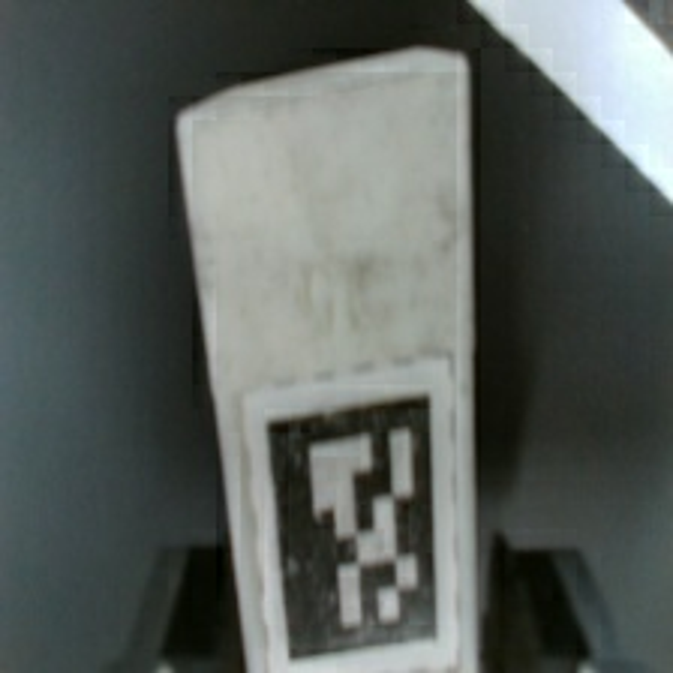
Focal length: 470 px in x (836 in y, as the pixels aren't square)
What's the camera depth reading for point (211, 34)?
3.1in
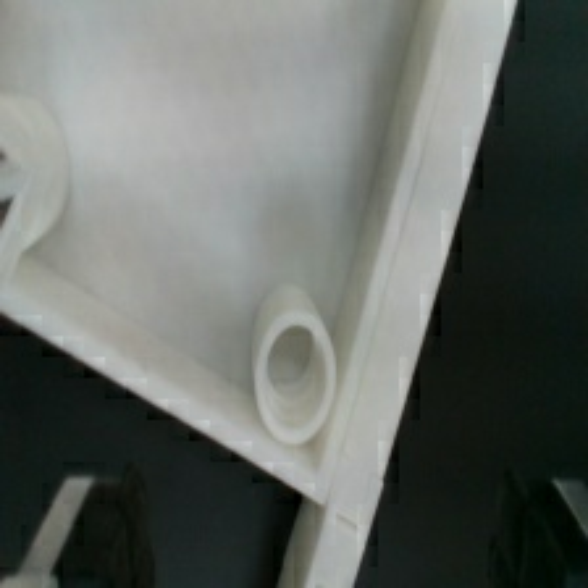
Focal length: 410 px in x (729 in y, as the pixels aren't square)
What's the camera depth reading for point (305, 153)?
7.2in
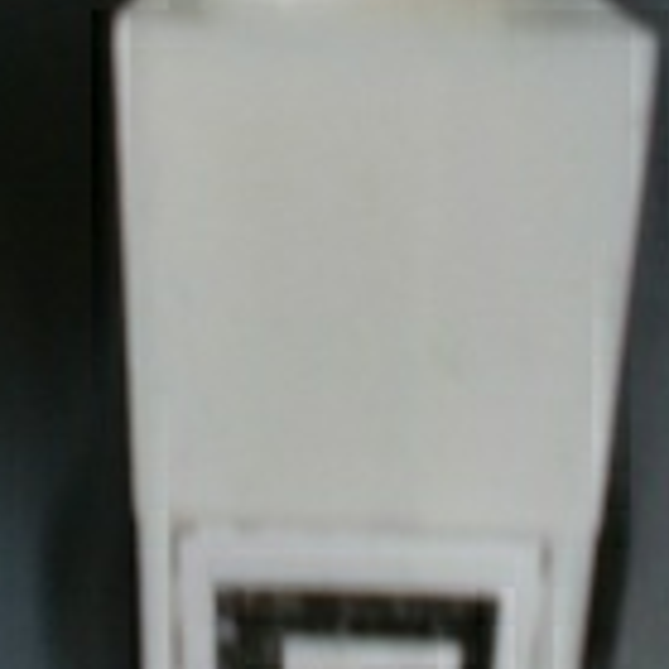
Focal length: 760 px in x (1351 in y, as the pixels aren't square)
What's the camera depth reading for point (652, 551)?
4.3in
